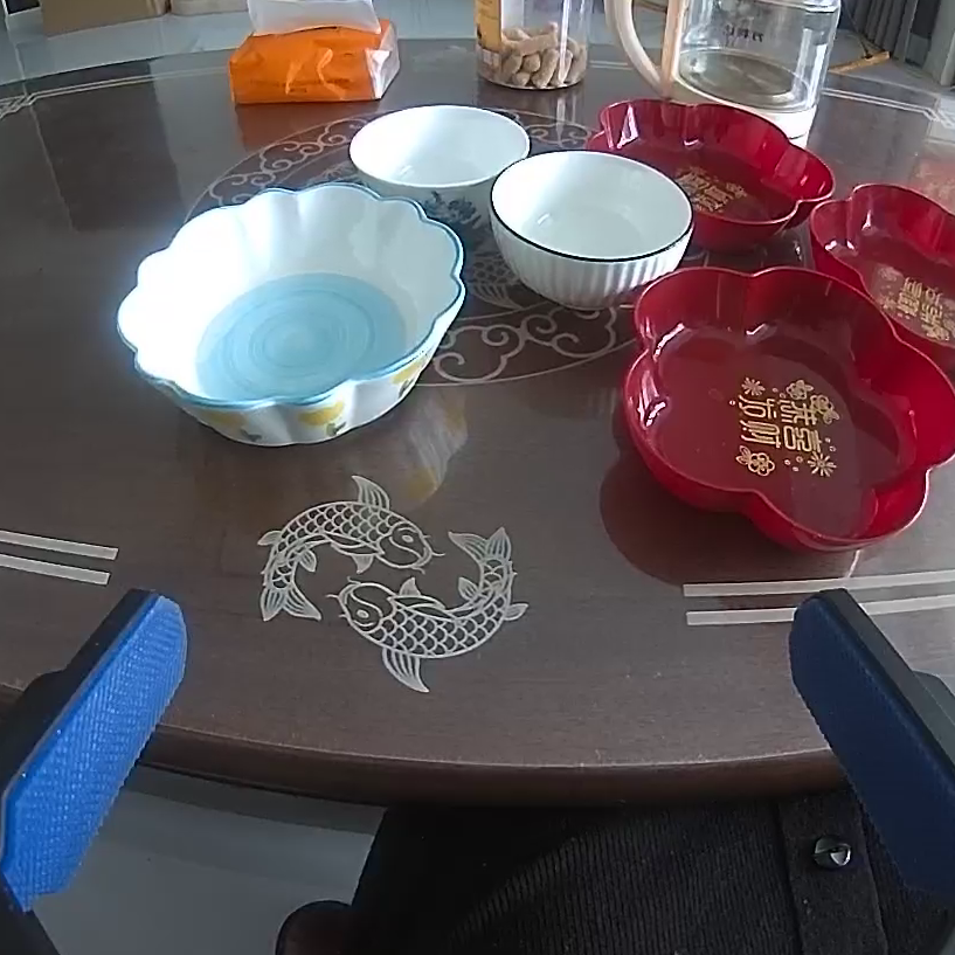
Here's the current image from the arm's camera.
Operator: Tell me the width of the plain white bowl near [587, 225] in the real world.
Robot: 0.108 metres
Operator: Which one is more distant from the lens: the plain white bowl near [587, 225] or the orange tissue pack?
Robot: the orange tissue pack
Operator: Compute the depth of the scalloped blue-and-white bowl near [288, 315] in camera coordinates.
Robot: 0.393 metres
